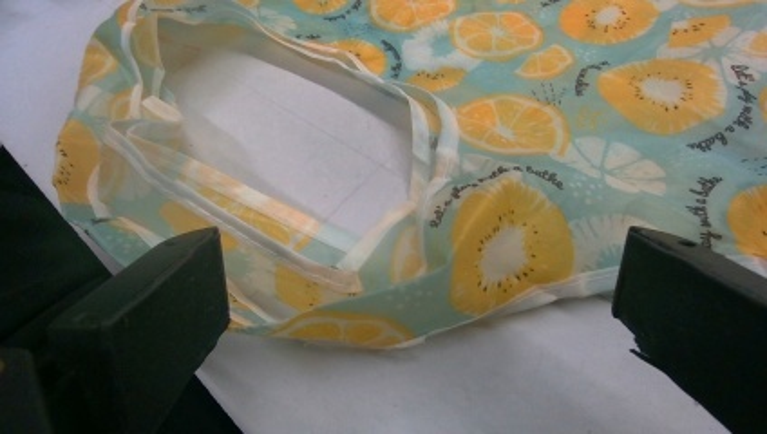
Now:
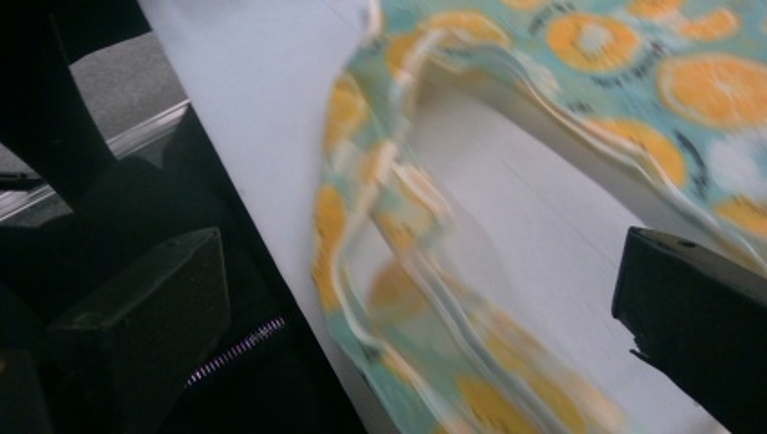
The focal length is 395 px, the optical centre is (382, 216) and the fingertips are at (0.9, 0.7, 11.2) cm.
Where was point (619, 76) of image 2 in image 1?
[344, 12]
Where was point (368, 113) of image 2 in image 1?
[115, 65]
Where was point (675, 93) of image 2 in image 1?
[381, 14]
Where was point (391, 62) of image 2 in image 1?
[122, 19]
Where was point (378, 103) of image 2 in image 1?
[120, 54]
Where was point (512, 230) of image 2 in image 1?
[258, 134]
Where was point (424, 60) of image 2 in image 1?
[155, 15]
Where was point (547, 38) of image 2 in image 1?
out of view
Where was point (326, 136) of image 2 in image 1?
[78, 89]
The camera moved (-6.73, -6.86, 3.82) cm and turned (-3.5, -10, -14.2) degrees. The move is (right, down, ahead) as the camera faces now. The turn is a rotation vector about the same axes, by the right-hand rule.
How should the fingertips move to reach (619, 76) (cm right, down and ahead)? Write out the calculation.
In image 1: (344, 12)
Lens distortion: small
Without the rotation = (344, 12) rotated by (3.5, 10, 14.2) degrees = (469, -16)
Disparity in x = 469 - 619 = -150 px
Pixels from centre = 469 - 382 = 87 px
Depth = (focal length × move right - pixels from centre × move ahead) / disparity = (395 × (-6.73) - 87 × 3.82) / (-150) = (-2658.35 - 332.34) / (-150) = -2990.69 / (-150) = 19.9 cm
Right of the camera ≈ 12.1 cm
Down from the camera ≈ -7.1 cm
Offset = (right, down, depth) - fingertips = (12.1, -7.1, 19.9) - (0.9, 0.7, 11.2) = (11.2, -7.8, 8.7) cm
Between the fingers? no
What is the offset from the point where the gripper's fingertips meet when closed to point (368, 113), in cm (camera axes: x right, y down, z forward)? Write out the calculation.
In image 1: (115, 65)
Lens distortion: small
Without the rotation = (115, 65) rotated by (3.5, 10, 14.2) degrees = (243, 2)
Disparity in x = 243 - 368 = -125 px
Pixels from centre = 243 - 382 = -139 px
Depth = (focal length × move right - pixels from centre × move ahead) / disparity = (395 × (-6.73) - (-139) × 3.82) / (-125) = (-2658.35 - (-530.98)) / (-125) = -2127.37 / (-125) = 17.0 cm
Right of the camera = (x - centre x) × depth / focal length = (368 - 382) × 17.0 / 395 = -0.6 cm
Down from the camera = (y - centre y) × depth / focal length = (113 - 216) × 17.0 / 395 = -4.4 cm
Offset = (right, down, depth) - fingertips = (-0.6, -4.4, 17.0) - (0.9, 0.7, 11.2) = (-1.5, -5.1, 5.8) cm
Between the fingers? no
